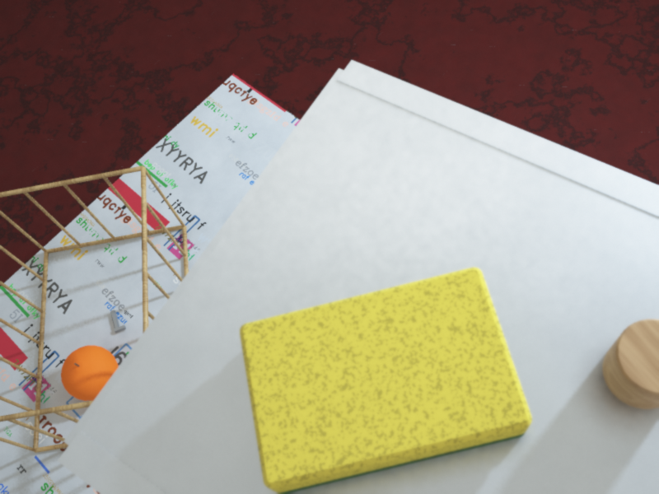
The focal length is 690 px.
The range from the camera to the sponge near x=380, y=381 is 27.4 cm.
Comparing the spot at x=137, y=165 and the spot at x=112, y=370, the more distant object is the spot at x=137, y=165.
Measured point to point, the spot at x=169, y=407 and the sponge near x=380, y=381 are 9.8 cm apart.
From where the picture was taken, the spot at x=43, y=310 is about 100.8 cm away.
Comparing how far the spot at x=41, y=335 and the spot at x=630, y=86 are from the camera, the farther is the spot at x=630, y=86.
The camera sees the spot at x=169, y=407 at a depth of 30.5 cm.
